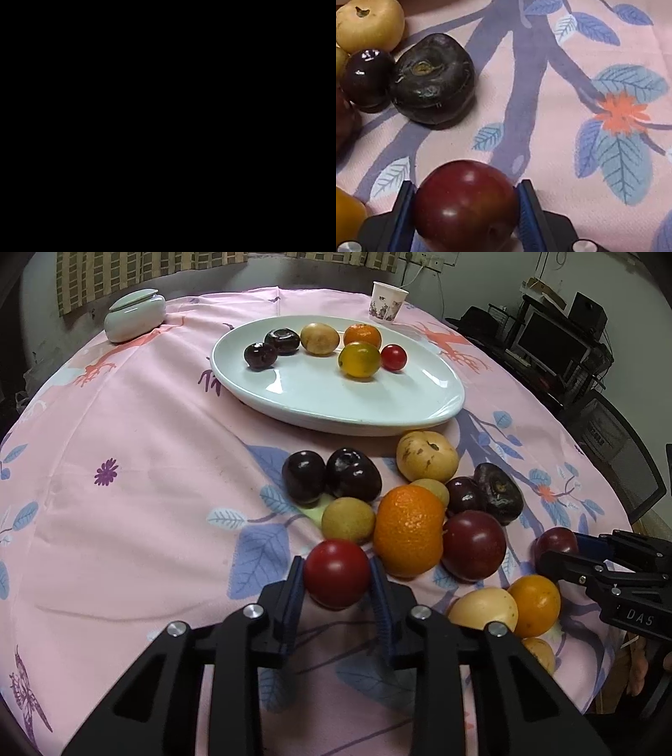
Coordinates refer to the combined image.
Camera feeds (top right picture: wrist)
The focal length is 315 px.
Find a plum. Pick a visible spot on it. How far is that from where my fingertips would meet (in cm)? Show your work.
Where the fingertips would meet: at (470, 197), depth ~ 12.9 cm
Plum: at (464, 210), depth ~ 10.1 cm
Ahead = object depth - fingertip depth = 10.1 - 12.9 = -2.8 cm
Right of the fingertips ~ -0.2 cm
Down from the fingertips ~ -0.3 cm
Distance = sqrt(ahead**2 + right**2 + down**2) = sqrt((-2.8)**2 + (-0.2)**2 + (-0.3)**2) = 2.8 cm
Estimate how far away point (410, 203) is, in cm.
10.9
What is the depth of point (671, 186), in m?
0.116
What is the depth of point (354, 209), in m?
0.120
